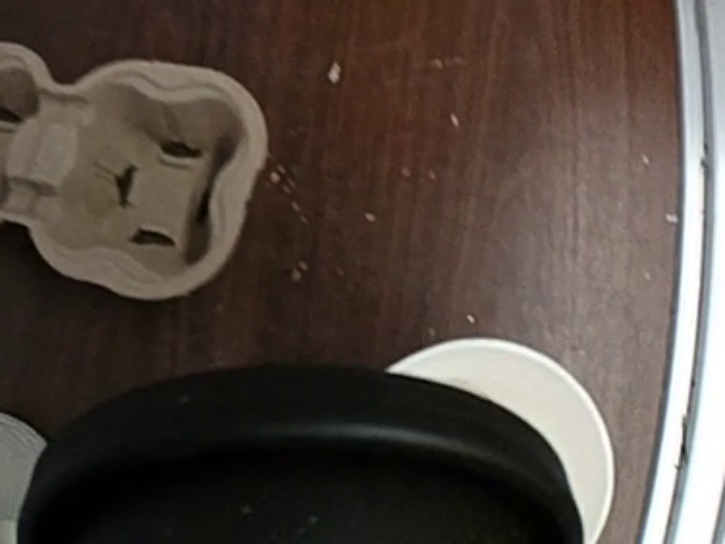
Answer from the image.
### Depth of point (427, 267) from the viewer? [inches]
11.9 in

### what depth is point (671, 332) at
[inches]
11.6 in

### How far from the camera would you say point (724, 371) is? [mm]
291 mm

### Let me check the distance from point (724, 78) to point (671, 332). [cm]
14.4 cm

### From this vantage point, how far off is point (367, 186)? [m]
0.308 m

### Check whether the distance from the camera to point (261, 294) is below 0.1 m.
no

